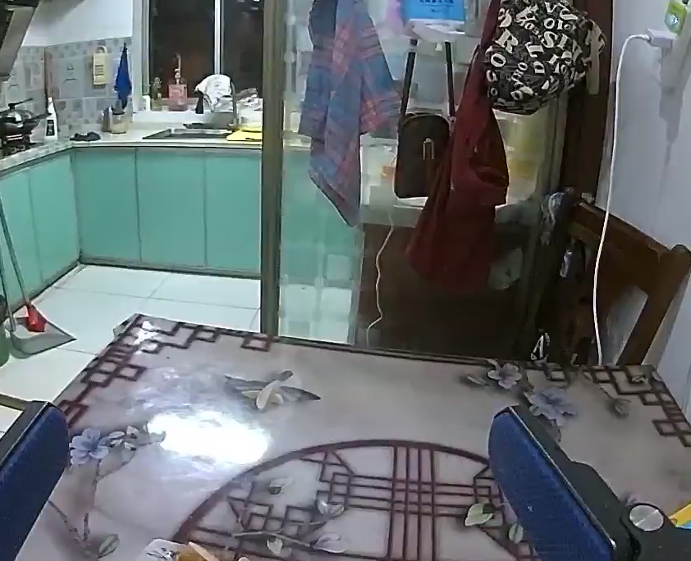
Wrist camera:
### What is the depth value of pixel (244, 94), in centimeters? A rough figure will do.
Roughly 297 centimeters.

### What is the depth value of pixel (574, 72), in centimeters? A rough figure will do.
Roughly 89 centimeters.

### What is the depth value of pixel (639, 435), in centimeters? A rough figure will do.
Roughly 60 centimeters.

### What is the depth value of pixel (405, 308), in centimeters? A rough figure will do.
Roughly 126 centimeters.

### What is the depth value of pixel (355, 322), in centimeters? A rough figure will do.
Roughly 137 centimeters.

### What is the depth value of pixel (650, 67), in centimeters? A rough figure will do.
Roughly 80 centimeters.

